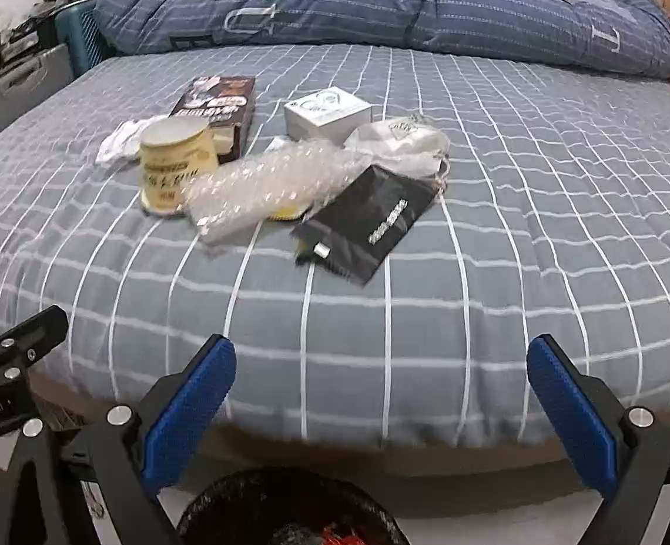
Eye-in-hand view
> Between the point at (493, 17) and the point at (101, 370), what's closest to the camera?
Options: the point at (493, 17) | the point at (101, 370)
the point at (101, 370)
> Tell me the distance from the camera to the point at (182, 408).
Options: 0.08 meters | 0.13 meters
0.08 meters
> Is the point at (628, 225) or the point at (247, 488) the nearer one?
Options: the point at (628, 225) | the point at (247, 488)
the point at (628, 225)
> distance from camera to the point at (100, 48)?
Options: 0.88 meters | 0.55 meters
0.88 meters
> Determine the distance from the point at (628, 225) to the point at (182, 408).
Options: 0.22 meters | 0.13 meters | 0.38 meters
0.38 meters
